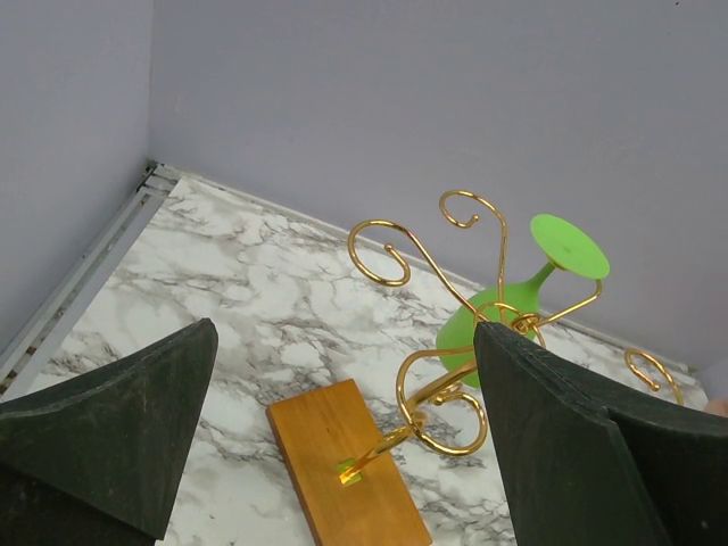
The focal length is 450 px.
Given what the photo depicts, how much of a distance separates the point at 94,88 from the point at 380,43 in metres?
0.344

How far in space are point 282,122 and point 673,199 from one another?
608 mm

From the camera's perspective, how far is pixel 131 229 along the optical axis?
0.632 meters

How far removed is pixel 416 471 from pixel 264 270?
13.92 inches

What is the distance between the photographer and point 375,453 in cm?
46.0

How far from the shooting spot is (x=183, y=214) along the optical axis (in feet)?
2.215

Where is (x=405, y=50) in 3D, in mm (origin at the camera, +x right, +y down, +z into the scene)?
(50, -293, 570)

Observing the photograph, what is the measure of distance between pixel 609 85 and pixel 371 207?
0.383m

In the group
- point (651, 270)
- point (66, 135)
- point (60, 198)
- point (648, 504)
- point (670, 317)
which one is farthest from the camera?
point (670, 317)

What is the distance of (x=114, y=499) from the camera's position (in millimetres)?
90

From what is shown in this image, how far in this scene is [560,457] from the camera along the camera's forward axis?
3.46 inches

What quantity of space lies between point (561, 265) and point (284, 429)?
1.146 feet

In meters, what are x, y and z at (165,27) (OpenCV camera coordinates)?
(-0.267, -0.332, 0.584)

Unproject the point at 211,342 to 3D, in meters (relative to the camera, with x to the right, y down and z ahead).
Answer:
(-0.052, 0.022, 0.149)

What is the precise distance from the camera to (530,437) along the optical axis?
0.103 meters

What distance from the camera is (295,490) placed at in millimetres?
493

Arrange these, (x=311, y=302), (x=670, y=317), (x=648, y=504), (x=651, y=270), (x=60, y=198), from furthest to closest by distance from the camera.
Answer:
(x=670, y=317), (x=651, y=270), (x=311, y=302), (x=60, y=198), (x=648, y=504)

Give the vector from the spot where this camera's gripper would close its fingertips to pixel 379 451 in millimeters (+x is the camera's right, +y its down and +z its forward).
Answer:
(19, 158, 306)

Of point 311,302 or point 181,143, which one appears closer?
point 311,302

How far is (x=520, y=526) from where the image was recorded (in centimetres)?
11.1

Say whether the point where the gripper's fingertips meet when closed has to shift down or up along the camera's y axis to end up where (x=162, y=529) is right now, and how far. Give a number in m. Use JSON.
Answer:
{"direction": "down", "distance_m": 0.045}

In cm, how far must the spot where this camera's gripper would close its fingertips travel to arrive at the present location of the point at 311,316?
50.8

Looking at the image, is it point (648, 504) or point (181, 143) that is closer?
point (648, 504)

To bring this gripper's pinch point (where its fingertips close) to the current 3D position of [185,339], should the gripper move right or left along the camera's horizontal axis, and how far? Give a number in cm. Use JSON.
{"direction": "left", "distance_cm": 4.5}

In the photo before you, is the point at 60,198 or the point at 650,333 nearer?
the point at 60,198

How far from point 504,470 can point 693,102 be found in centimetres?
65.4

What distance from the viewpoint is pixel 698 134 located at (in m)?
0.601
